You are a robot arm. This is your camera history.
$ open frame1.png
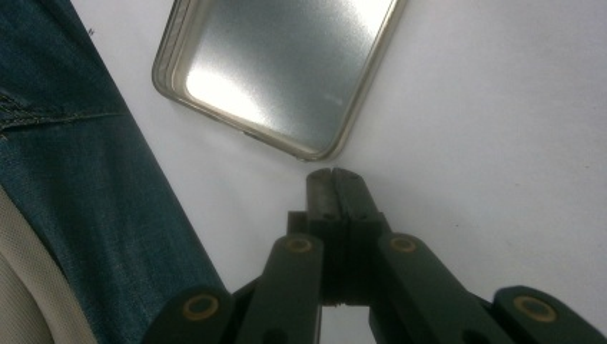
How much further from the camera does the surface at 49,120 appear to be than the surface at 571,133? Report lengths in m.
0.094 m

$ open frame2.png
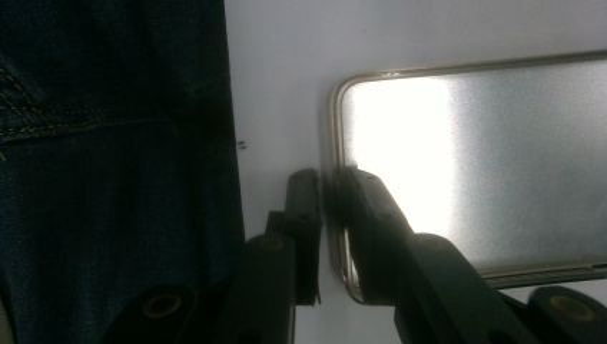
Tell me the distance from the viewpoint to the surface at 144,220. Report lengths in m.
0.161 m

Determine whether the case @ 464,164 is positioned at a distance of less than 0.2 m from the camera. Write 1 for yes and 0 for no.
1

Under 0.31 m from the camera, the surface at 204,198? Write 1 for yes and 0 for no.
1

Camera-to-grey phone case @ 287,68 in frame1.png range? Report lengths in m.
0.115 m

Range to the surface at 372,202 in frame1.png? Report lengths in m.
0.081 m

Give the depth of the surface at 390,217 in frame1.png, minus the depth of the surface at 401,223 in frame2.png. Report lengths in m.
0.036 m

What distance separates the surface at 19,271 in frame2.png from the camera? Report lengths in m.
0.128 m

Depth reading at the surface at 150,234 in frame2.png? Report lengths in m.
0.163 m

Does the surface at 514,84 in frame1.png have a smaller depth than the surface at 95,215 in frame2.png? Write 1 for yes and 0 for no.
1

